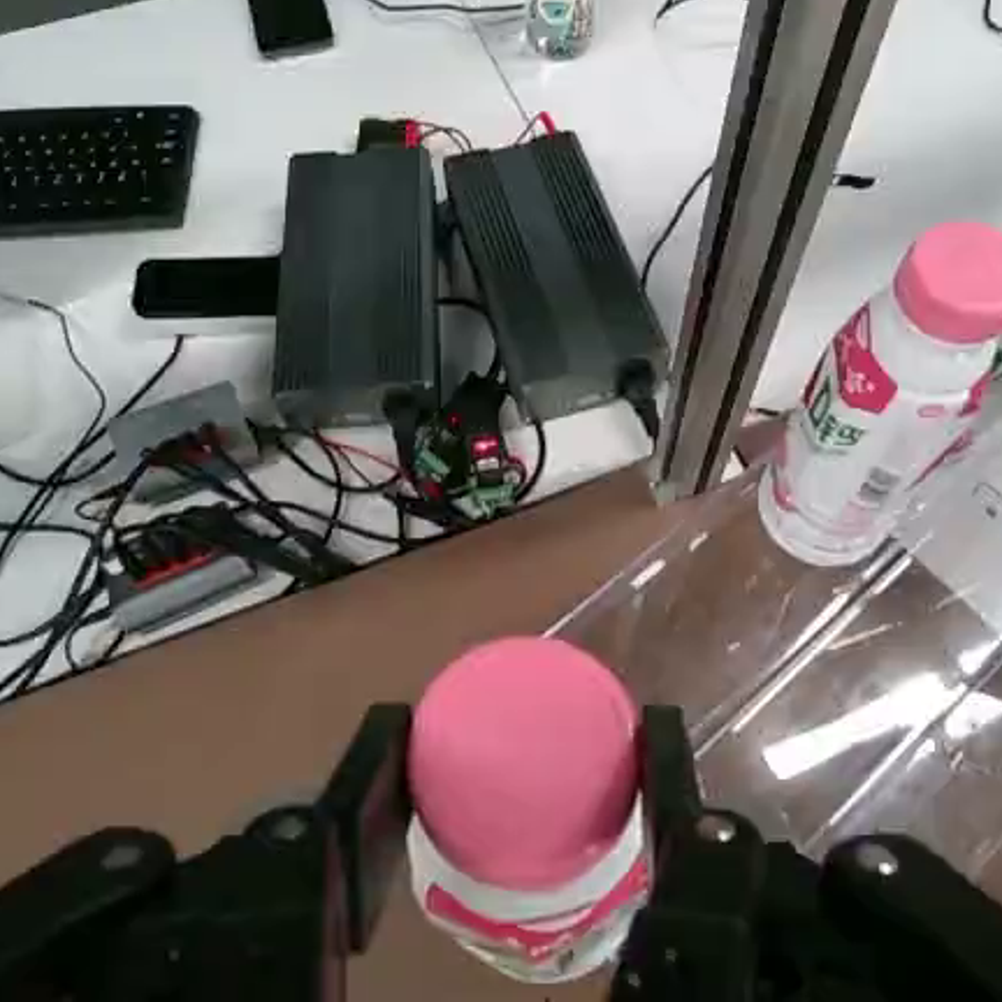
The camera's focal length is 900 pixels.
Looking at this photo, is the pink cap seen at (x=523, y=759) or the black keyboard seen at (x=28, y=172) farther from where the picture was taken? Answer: black keyboard
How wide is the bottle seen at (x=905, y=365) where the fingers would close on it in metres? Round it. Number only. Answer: 0.06
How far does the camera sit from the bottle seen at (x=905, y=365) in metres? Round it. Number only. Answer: 0.31
